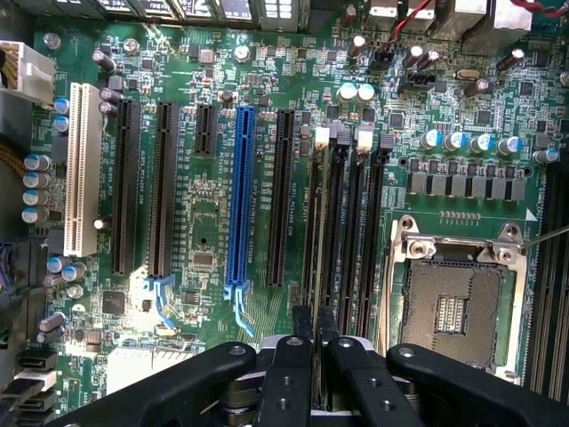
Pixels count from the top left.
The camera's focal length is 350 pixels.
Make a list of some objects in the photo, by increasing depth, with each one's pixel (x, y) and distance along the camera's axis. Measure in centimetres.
- white cable connector: [28, 75], 16.1 cm
- green computer motherboard: [443, 139], 18.2 cm

